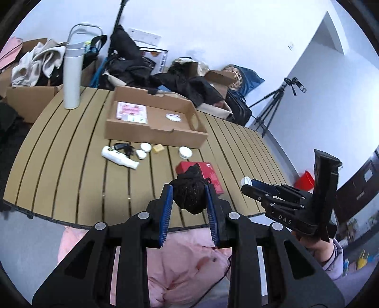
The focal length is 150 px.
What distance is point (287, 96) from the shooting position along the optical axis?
2.039 m

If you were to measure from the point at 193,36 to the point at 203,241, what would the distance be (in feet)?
3.875

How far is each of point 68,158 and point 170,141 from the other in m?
0.295

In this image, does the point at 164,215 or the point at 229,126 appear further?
the point at 229,126

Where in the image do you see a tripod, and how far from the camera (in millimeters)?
(272,104), 1195 millimeters

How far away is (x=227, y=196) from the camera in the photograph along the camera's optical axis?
0.417 m

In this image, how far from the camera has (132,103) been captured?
20.02 inches

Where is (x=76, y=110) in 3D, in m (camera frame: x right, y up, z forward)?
(-0.372, 0.133, 0.365)

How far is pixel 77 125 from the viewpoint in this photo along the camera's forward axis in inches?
13.26

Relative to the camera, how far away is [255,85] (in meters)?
1.083

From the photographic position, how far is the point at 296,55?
3.370ft

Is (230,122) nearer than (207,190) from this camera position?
No

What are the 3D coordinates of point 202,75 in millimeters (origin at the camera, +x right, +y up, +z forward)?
(87, 455, 797)

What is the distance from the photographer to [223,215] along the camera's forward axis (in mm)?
82

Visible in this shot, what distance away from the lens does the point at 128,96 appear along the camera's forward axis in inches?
19.07

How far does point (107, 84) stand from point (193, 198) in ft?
2.338

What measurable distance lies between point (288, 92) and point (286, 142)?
0.899m

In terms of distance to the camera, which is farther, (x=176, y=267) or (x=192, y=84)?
(x=192, y=84)
